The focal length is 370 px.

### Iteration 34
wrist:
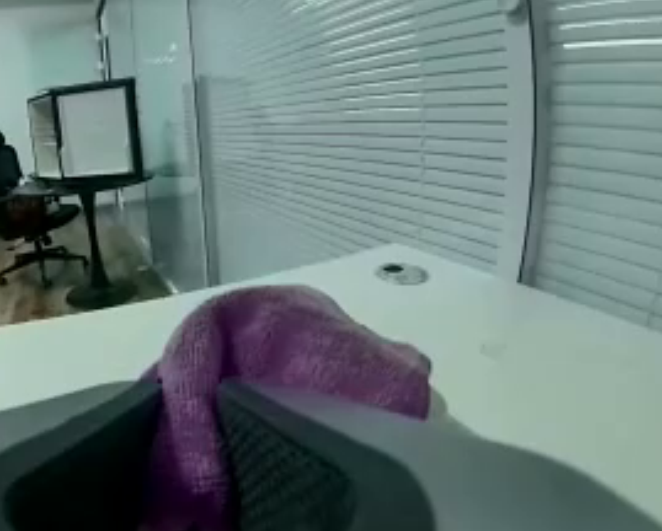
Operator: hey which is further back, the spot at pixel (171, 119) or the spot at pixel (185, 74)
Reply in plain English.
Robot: The spot at pixel (171, 119) is the more distant one.

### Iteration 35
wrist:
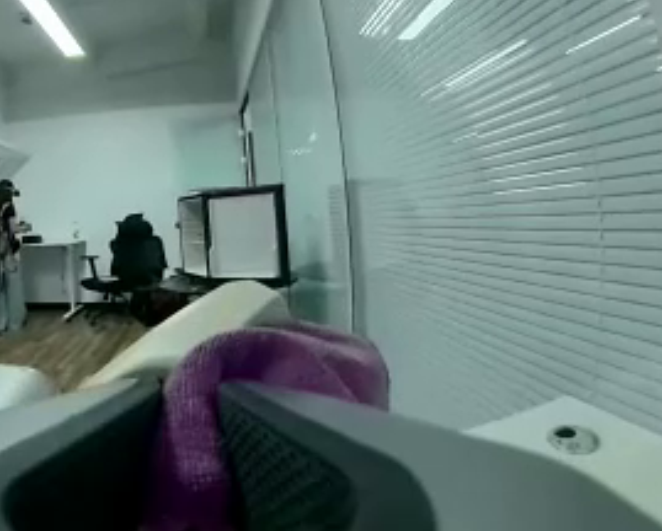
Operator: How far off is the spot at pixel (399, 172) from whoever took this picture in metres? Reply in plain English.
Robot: Estimated at 1.04 m.
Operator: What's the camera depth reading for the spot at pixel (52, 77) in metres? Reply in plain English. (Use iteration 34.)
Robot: It's 2.91 m away.
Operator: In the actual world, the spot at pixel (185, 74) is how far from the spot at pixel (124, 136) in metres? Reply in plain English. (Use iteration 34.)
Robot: 0.40 m
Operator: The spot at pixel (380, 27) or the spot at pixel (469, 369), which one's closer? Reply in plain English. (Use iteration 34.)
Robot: The spot at pixel (469, 369) is nearer.
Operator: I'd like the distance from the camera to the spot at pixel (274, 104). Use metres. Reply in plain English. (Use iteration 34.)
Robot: I'd say 0.84 m.
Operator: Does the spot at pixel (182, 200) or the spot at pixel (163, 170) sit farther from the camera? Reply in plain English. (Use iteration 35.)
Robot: The spot at pixel (163, 170).
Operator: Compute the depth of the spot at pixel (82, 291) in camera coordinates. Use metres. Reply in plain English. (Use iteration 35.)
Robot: I'd estimate 3.79 m.
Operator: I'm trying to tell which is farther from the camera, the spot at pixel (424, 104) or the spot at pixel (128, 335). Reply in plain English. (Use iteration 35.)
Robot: The spot at pixel (128, 335).
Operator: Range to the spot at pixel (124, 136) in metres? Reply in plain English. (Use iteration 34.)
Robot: Approximately 1.34 m.
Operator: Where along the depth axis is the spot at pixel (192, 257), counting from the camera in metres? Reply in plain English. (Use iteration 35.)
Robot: That's 1.95 m.
